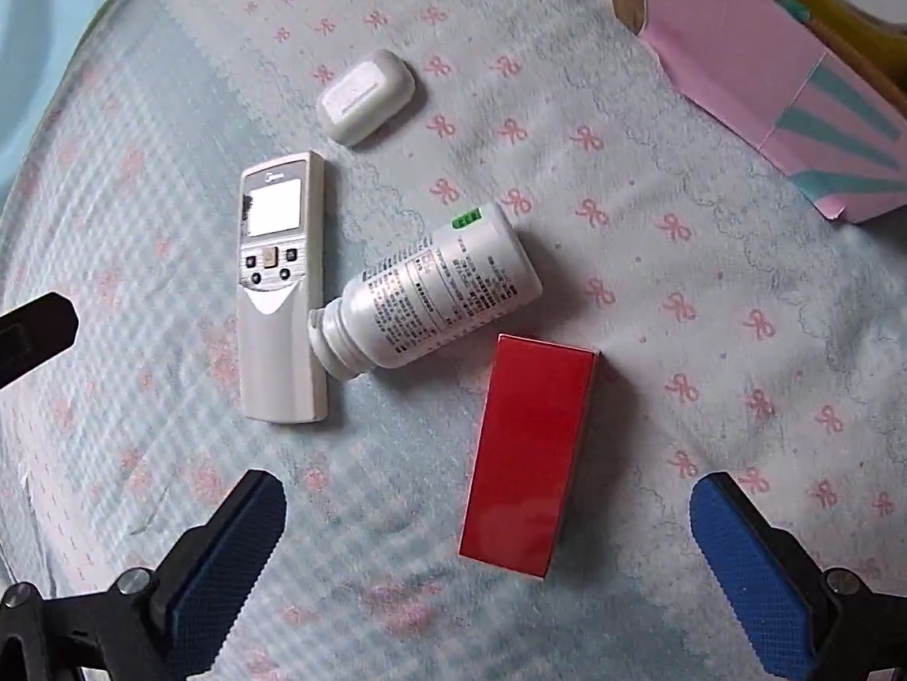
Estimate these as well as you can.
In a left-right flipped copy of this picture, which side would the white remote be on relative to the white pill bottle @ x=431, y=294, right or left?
Right.

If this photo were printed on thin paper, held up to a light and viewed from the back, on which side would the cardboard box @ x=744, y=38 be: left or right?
Left.

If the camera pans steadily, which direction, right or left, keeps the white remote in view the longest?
Left.

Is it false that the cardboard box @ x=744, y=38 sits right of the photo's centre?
No.

